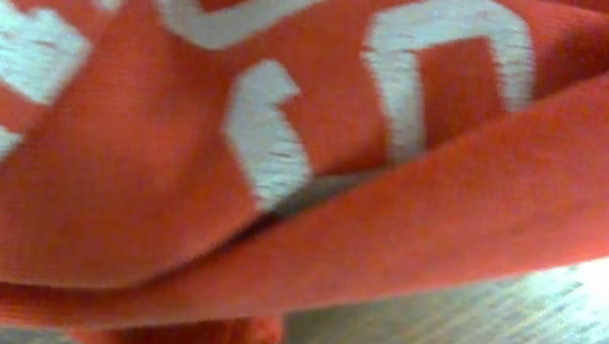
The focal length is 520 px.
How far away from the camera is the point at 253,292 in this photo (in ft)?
0.24

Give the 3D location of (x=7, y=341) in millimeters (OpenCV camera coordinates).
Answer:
(-58, 33, 95)

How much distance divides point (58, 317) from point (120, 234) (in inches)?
0.66

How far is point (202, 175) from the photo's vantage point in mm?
69

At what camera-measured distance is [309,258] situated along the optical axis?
72 mm

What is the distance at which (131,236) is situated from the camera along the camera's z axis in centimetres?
6.8

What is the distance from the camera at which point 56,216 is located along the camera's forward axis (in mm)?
65

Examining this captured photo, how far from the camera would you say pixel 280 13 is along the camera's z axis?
0.256ft

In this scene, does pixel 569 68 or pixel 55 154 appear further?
pixel 569 68

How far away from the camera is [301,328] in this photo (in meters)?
0.11

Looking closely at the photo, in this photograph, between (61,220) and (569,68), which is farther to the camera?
(569,68)

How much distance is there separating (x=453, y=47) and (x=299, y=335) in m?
0.06

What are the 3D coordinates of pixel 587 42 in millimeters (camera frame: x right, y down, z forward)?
(45, -21, 89)

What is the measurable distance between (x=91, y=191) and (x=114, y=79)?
0.01m

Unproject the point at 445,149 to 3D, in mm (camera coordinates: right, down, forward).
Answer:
(19, -3, 74)

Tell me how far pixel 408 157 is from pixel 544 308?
0.203 feet

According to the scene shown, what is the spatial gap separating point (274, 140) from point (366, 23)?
23mm

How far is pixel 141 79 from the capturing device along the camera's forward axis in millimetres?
68

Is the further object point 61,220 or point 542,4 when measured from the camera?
point 542,4

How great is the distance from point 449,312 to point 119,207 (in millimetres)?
75

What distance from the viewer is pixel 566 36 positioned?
0.09 meters
